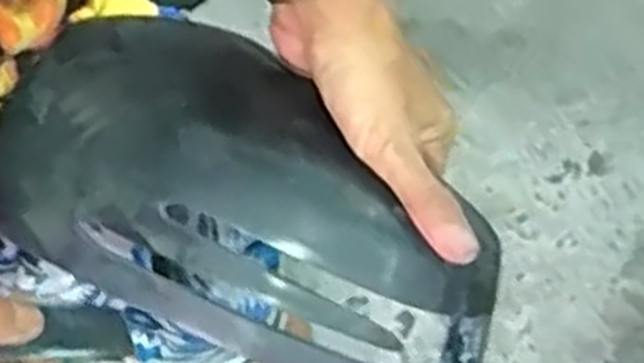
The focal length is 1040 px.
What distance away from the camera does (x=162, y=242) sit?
44.2cm

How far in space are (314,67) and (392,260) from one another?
91 millimetres

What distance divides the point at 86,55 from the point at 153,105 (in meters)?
0.038

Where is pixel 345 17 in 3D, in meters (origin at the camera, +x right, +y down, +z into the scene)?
(0.010, -0.069, 0.444)

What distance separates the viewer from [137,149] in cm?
44.4

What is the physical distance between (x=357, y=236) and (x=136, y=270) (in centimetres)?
9.8

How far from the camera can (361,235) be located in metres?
0.448

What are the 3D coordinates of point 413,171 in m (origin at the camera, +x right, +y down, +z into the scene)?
(0.039, -0.004, 0.449)

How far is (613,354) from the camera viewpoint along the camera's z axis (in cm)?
128.7

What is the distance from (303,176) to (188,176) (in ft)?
0.165

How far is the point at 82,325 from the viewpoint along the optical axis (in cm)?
40.6

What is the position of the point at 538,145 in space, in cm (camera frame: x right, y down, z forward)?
(28.4, -4.7, 138.5)

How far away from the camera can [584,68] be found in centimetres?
141.3

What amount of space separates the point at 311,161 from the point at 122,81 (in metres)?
0.090

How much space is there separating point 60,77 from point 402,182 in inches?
6.18

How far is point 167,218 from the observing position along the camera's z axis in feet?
1.449

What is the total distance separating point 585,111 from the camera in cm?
139.1

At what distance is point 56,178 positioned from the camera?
450 mm
